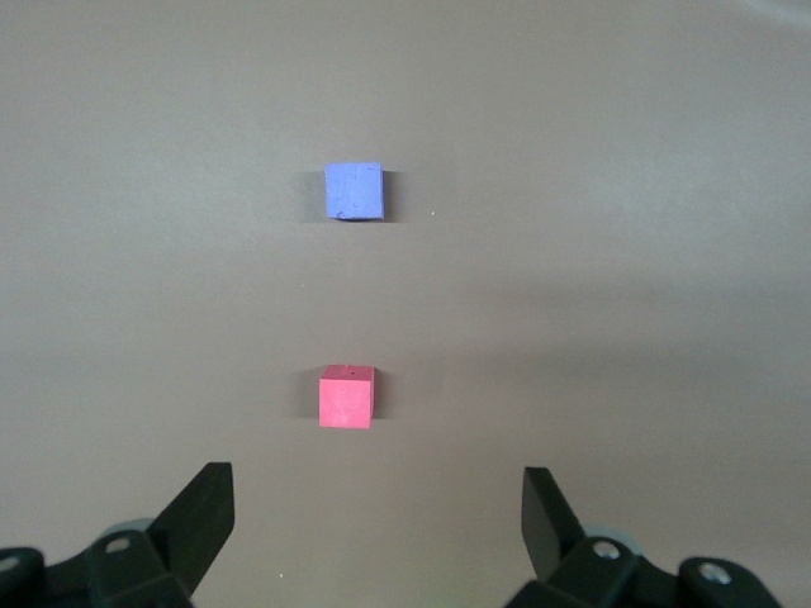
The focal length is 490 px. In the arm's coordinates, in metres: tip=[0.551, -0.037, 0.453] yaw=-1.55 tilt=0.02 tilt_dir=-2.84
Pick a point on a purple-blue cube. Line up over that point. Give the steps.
Purple-blue cube: at (354, 193)
Spot straight below the gripper: (399, 318)
Offset right in the picture ≈ -0.045 m
Offset up in the picture ≈ 0.148 m
Picture right, in the arm's axes = (cos(yaw), sin(yaw)) = (cos(-1.55), sin(-1.55)) = (0.021, -1.000)
Picture up, in the arm's axes = (-sin(yaw), cos(yaw)) = (1.000, 0.021)
Move = offset right × picture right + offset up × picture up = -0.045 × (0.021, -1.000) + 0.148 × (1.000, 0.021) = (0.147, 0.048) m
Goal = tip + move = (0.551, -0.037) + (0.147, 0.048) = (0.698, 0.011) m
Distance to move = √(0.147² + 0.048²) = 0.155 m
Lined up to begin with (within 0.02 m)? 0.155 ≥ 0.02, so no
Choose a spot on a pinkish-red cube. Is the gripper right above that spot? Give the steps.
Pinkish-red cube: at (346, 398)
Spot straight below the gripper: (399, 318)
Offset right in the picture ≈ -0.063 m
Offset up in the picture ≈ -0.087 m
Picture right, in the arm's axes = (cos(yaw), sin(yaw)) = (cos(-1.55), sin(-1.55)) = (0.021, -1.000)
Picture up, in the arm's axes = (-sin(yaw), cos(yaw)) = (1.000, 0.021)
Move = offset right × picture right + offset up × picture up = -0.063 × (0.021, -1.000) + (-0.087) × (1.000, 0.021) = (-0.088, 0.061) m
Goal = tip + move = (0.551, -0.037) + (-0.088, 0.061) = (0.463, 0.024) m
Distance to move = √((-0.088)² + 0.061²) = 0.107 m
Lined up (within 0.02 m)? 0.107 ≥ 0.02, so no
